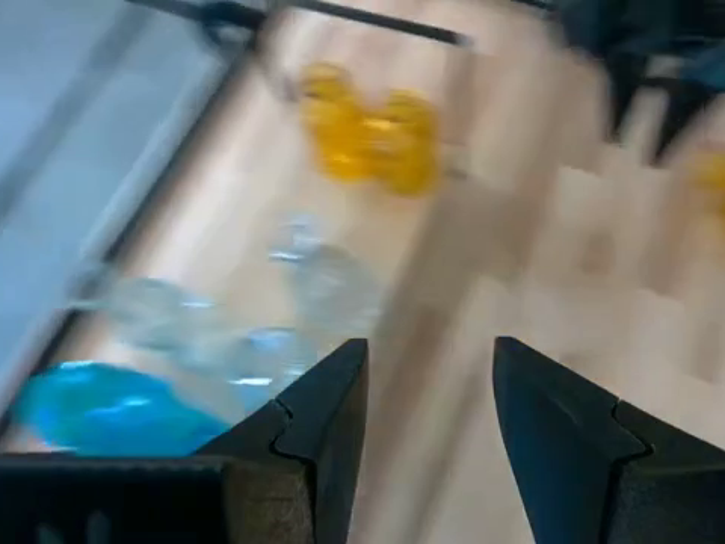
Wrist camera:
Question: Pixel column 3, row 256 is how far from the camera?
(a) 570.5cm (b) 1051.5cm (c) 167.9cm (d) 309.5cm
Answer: c

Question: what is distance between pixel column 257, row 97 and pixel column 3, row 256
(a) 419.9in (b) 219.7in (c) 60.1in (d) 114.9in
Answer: c

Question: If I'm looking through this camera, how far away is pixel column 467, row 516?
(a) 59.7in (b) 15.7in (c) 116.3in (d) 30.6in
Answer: b

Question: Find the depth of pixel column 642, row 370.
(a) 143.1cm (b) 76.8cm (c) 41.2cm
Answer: c

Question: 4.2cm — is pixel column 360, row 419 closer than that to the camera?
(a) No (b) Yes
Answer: a

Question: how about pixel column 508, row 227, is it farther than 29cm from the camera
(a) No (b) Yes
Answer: b

